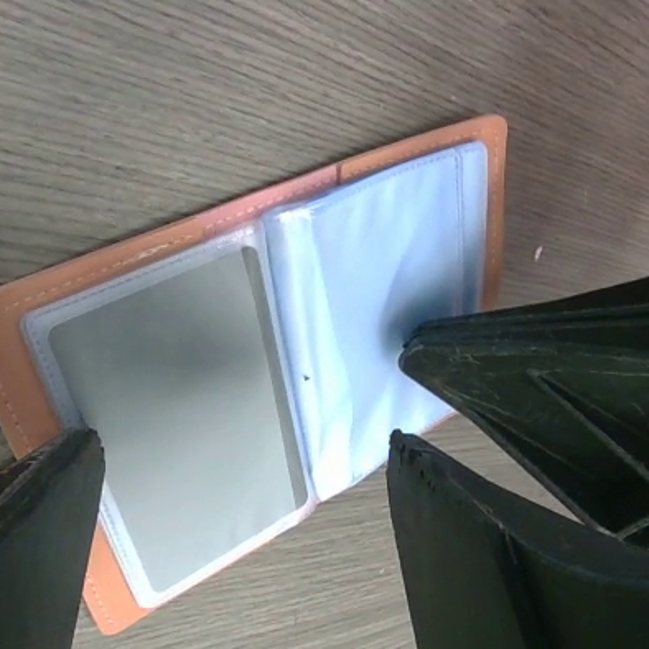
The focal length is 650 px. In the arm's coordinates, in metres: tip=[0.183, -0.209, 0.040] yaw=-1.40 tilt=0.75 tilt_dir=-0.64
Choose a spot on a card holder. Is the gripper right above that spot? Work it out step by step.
Card holder: pixel (224, 341)
Going straight down, the gripper lands at: (189, 411)
Error right in the picture ≈ 0.011 m
Error up in the picture ≈ 0.017 m
Picture right, in the arm's axes = (cos(yaw), sin(yaw)) = (cos(-1.40), sin(-1.40)) = (0.170, -0.985)
Picture up, in the arm's axes = (-sin(yaw), cos(yaw)) = (0.985, 0.170)
Move = error right · picture right + error up · picture up = 0.011 · (0.170, -0.985) + 0.017 · (0.985, 0.170) = (0.019, -0.008) m
Goal = tip + move = (0.183, -0.209) + (0.019, -0.008) = (0.202, -0.217) m
Length of the move = √(0.019² + (-0.008)²) = 0.021 m
Lined up (within 0.02 m)? 0.021 ≥ 0.02, so no
